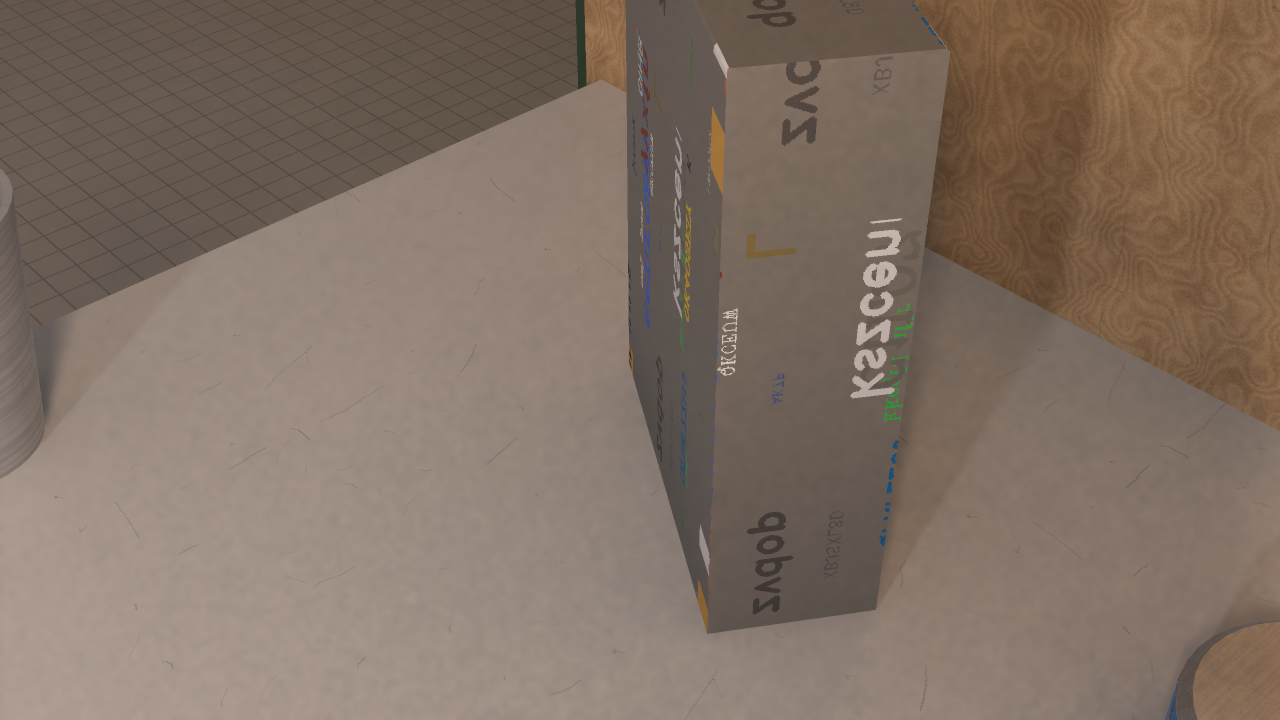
Give me the direct distance from the box at x=778, y=283 to the spot at pixel x=211, y=240. I need it in cm. approximately 201.3 centimeters
Which one is less deep in the scene, the spot at pixel x=1130, y=269 or the box at x=778, y=283? the box at x=778, y=283
How far into the scene is the spot at pixel x=852, y=434, counting from the camera in cm? approximately 47.9 centimeters
